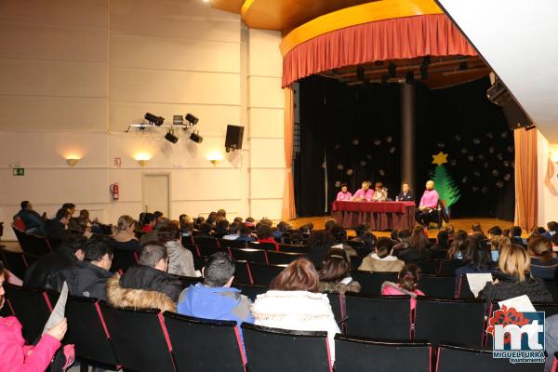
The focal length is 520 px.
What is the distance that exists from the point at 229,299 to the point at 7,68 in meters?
11.5

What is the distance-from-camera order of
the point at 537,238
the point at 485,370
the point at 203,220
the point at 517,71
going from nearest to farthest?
the point at 485,370
the point at 517,71
the point at 537,238
the point at 203,220

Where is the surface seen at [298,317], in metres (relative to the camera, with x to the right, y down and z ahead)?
(0.09, 0.65, 2.54)

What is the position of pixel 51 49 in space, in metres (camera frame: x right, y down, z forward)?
(-5.37, -3.21, 12.20)

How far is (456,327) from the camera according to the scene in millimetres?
3242

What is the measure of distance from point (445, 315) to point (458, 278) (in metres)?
1.14

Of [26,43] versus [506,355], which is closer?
[506,355]

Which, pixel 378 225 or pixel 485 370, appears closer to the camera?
pixel 485 370

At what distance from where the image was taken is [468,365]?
87.8 inches

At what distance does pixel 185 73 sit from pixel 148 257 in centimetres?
1064

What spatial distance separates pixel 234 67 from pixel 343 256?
1060 cm

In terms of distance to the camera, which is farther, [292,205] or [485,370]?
[292,205]

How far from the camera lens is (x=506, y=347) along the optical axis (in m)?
2.65

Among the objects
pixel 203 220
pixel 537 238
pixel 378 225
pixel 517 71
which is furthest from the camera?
pixel 378 225

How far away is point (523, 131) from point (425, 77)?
2.59 meters

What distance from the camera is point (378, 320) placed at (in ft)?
11.0

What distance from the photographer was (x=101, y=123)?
12.5m

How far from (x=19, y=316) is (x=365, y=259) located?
2875 millimetres

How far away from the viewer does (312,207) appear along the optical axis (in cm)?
1520

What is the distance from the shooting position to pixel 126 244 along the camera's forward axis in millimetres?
5902

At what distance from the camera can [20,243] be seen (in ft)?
25.2

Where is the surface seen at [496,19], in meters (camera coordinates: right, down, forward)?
(1.15, -0.88, 2.75)

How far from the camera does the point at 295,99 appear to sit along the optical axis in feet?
49.5
